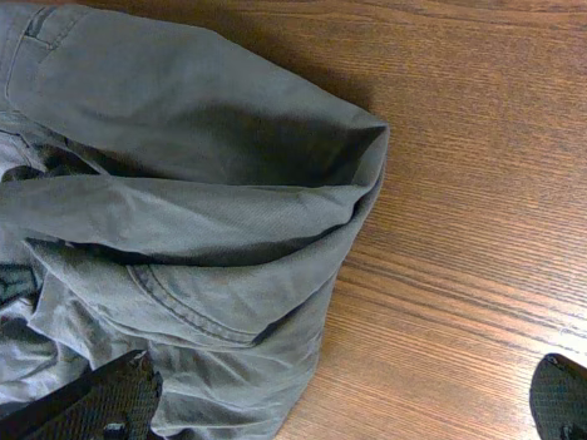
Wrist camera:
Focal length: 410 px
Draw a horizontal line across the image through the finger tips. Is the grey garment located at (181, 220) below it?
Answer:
No.
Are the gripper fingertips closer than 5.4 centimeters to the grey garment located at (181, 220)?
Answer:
No.
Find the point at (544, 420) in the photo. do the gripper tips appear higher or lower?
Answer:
Higher.
